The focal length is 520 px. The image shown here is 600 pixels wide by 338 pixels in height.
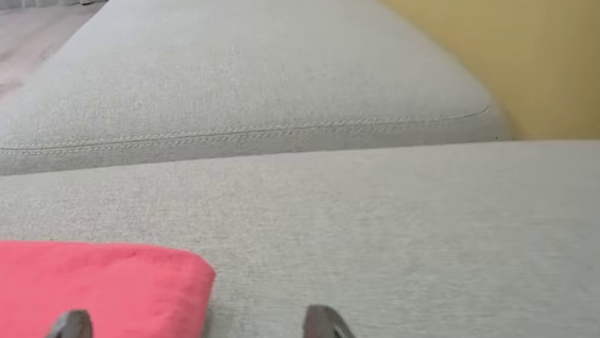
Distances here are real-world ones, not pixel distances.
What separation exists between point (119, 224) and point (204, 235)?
0.154ft

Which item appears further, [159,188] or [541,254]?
[159,188]

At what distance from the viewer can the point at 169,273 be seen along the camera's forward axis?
0.585ft

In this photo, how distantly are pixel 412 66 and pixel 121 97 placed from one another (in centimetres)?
30.3

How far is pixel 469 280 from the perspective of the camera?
0.23m

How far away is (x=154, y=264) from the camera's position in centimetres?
18.2

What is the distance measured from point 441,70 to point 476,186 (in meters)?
0.32

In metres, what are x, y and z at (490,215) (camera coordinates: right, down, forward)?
(0.092, 0.024, 0.282)

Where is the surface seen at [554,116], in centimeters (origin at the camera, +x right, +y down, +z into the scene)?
(23.0, -4.3, 55.7)

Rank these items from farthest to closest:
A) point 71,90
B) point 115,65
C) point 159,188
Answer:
point 115,65, point 71,90, point 159,188

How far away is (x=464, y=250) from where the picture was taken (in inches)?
9.78

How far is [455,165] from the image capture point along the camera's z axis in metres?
0.35

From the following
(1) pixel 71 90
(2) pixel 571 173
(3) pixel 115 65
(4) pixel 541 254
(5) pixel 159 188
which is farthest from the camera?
(3) pixel 115 65

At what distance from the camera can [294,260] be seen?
23.2cm

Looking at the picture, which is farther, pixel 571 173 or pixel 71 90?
pixel 71 90

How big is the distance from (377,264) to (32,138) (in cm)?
40.0

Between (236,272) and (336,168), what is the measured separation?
0.14 metres

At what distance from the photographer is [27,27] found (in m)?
2.79

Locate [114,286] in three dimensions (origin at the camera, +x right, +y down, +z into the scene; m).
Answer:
(-0.063, 0.039, 0.168)

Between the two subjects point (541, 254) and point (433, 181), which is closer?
point (541, 254)

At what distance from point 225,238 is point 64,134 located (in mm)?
323

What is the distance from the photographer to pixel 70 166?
489mm

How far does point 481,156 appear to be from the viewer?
0.36 m
